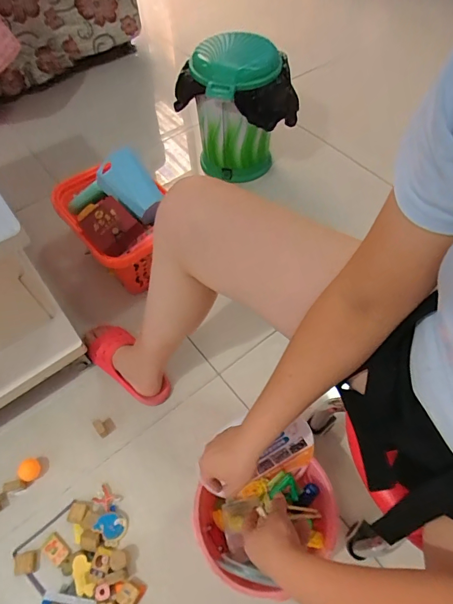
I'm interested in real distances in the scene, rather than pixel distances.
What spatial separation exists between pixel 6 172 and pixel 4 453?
1073 millimetres

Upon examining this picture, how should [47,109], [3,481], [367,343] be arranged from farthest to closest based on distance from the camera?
1. [47,109]
2. [3,481]
3. [367,343]

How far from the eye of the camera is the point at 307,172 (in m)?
1.454

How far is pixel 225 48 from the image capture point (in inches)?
40.63

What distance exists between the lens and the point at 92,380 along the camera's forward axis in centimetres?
88.9

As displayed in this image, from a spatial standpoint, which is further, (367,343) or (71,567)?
(71,567)

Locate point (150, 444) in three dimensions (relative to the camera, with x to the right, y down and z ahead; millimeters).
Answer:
(-159, 300, 809)

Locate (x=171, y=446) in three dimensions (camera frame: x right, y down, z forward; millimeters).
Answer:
(-117, 306, 814)

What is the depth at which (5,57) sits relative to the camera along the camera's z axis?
138.8cm

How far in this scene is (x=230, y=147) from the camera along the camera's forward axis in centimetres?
120.4

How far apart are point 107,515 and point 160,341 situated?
1.168 ft

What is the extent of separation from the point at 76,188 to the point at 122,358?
1.621 feet

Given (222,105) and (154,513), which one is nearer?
(154,513)

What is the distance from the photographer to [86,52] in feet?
6.144

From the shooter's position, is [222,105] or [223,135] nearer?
[222,105]

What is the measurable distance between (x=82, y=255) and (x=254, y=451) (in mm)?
888

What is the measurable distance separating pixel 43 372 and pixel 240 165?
0.877m

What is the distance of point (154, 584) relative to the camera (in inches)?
26.44

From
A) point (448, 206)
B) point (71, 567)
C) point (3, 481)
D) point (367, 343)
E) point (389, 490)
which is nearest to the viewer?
point (448, 206)

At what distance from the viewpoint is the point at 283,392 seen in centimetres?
46.1

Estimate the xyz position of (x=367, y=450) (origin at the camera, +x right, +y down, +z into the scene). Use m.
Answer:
(0.192, 0.202, 0.523)

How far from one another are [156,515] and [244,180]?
103.6 cm

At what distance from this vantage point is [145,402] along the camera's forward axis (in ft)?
2.772
